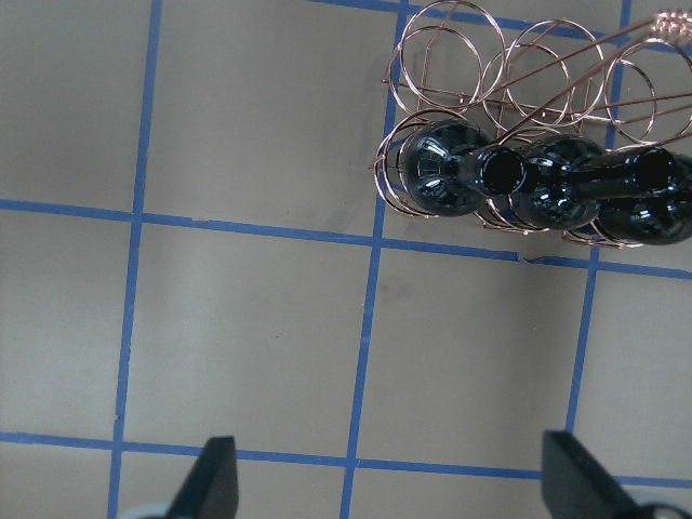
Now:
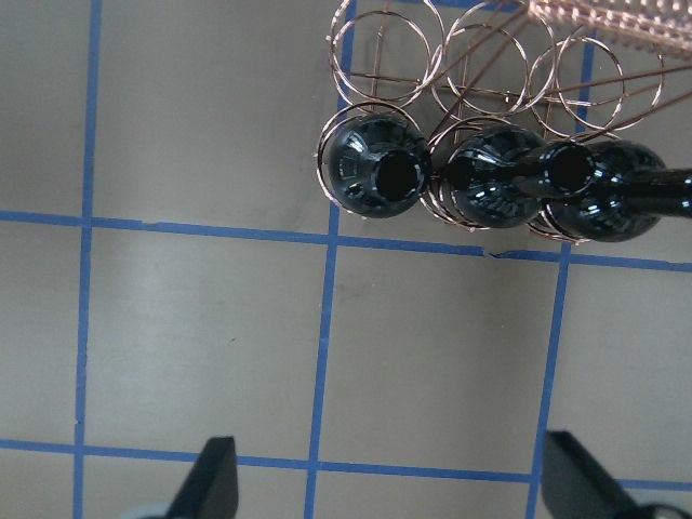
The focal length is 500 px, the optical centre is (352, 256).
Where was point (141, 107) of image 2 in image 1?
[196, 108]
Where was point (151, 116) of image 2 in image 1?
[207, 117]
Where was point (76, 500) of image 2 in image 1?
[110, 497]
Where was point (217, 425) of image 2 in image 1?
[259, 422]
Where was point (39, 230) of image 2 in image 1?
[88, 225]
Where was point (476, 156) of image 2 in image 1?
[541, 162]
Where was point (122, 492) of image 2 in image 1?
[158, 489]
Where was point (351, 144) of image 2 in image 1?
[429, 147]
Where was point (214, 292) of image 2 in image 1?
[260, 290]
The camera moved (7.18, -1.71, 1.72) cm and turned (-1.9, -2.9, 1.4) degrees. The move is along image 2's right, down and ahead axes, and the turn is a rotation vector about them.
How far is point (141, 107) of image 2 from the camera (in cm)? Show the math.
Match in image 1: (196, 108)
Lens distortion: small
Without the rotation = (196, 108) rotated by (1.9, 2.9, -1.4) degrees = (218, 96)
Shift in x = 218 - 141 = 77 px
Pixels from centre = 218 - 352 = -134 px
Depth = (focal length * move right - pixels from centre * move ahead) / shift = (500 * 7.18 - (-134) * 1.72) / 77 = (3590 - (-230.48)) / 77 = 3820.48 / 77 = 49.6 cm
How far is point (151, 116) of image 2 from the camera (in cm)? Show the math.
Match in image 1: (207, 117)
Lens distortion: small
Without the rotation = (207, 117) rotated by (1.9, 2.9, -1.4) degrees = (229, 104)
Shift in x = 229 - 151 = 78 px
Pixels from centre = 229 - 352 = -123 px
Depth = (focal length * move right - pixels from centre * move ahead) / shift = (500 * 7.18 - (-123) * 1.72) / 78 = (3590 - (-211.56)) / 78 = 3801.56 / 78 = 48.7 cm
